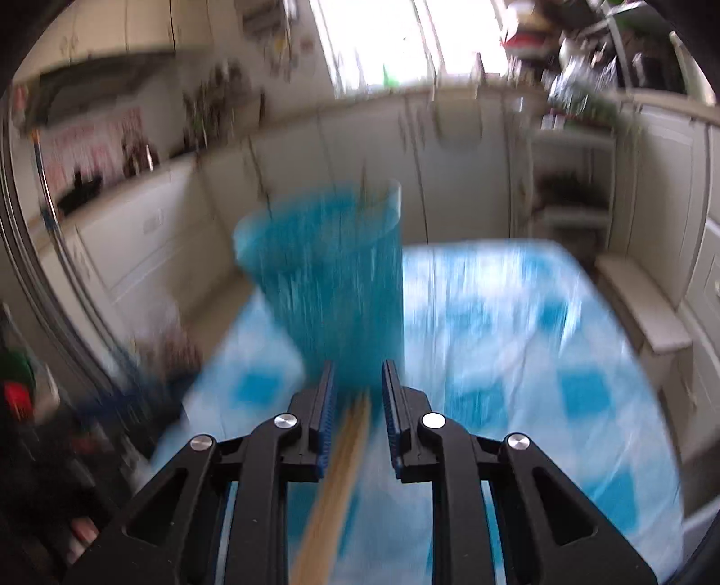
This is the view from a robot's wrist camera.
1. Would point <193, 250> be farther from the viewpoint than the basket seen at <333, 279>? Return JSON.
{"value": true}
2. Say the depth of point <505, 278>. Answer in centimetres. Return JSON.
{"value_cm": 36.2}
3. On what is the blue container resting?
The blue container is resting on a table covered with a blue and white checked cloth.
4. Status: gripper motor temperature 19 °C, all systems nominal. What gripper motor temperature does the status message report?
The status message reports a gripper motor temperature of 19 °C.
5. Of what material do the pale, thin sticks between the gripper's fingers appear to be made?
The sticks appear to be made of wood or bamboo.
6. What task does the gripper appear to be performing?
The gripper appears to be handling thin wooden sticks near an upright container, possibly to place them inside it.
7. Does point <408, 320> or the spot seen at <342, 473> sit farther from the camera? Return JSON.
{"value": "point <408, 320>"}
